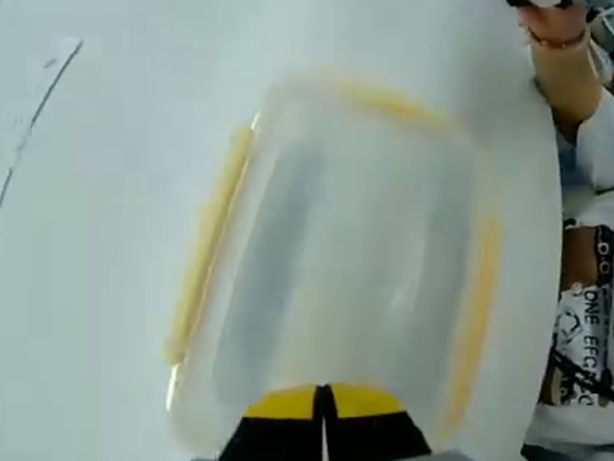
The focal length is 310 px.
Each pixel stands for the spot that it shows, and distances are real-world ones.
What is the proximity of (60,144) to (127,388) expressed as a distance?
9.07 inches

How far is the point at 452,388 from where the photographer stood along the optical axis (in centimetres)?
19.9

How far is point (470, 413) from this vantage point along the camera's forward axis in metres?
0.194

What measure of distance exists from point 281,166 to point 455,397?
22.6 centimetres

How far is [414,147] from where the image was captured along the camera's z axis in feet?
0.781

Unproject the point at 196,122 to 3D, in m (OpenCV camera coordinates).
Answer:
(-0.090, -0.088, 0.230)

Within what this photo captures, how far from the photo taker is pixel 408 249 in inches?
8.64

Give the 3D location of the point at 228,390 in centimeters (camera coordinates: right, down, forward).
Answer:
(-5.5, 11.0, 18.9)

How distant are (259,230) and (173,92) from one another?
5.89 inches

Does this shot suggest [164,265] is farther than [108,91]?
No

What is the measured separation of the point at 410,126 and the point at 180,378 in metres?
0.268

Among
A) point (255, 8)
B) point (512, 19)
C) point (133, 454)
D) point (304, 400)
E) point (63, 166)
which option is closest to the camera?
point (304, 400)

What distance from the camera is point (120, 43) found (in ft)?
0.811

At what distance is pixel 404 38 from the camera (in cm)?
26.6

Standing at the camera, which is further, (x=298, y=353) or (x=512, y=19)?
(x=512, y=19)

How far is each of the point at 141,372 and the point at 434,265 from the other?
0.235 metres

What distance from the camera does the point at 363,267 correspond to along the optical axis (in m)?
0.215

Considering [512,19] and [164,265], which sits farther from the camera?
[512,19]

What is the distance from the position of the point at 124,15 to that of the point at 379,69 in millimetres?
311

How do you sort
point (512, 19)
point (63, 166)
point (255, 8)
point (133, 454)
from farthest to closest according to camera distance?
point (512, 19), point (255, 8), point (63, 166), point (133, 454)

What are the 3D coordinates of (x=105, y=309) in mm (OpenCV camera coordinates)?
(-154, 59, 194)

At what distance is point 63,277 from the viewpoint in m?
0.196

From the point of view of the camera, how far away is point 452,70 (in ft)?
0.861
